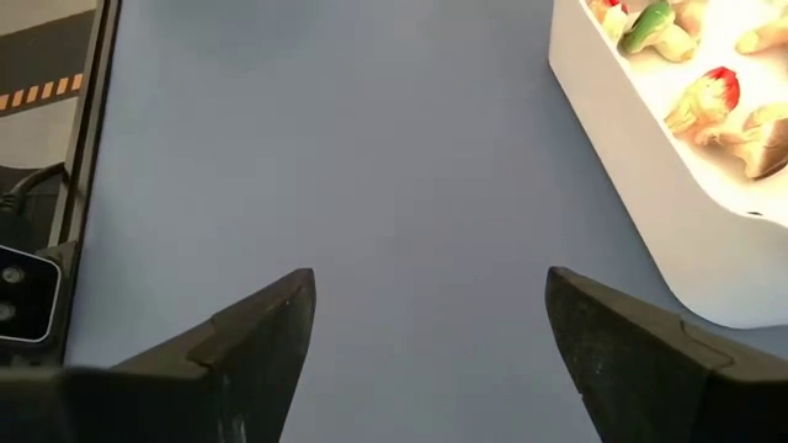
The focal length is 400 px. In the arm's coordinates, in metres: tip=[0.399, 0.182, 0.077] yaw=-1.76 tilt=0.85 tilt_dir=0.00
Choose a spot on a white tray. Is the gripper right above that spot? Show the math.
White tray: at (718, 247)
Spot straight below the gripper: (454, 340)
Error right in the picture ~ 0.091 m
Error up in the picture ~ 0.018 m
Picture right, in the arm's axes = (cos(yaw), sin(yaw)) = (cos(-1.76), sin(-1.76)) = (-0.188, -0.982)
Picture up, in the arm's axes = (-sin(yaw), cos(yaw)) = (0.982, -0.188)
Move = error right * picture right + error up * picture up = 0.091 * (-0.188, -0.982) + 0.018 * (0.982, -0.188) = (0.001, -0.093) m
Target = tip + move = (0.399, 0.182) + (0.001, -0.093) = (0.400, 0.089) m
Distance to move = sqrt(0.001**2 + (-0.093)**2) = 0.093 m
Lined up (within 0.02 m)? 0.093 >= 0.02, so no
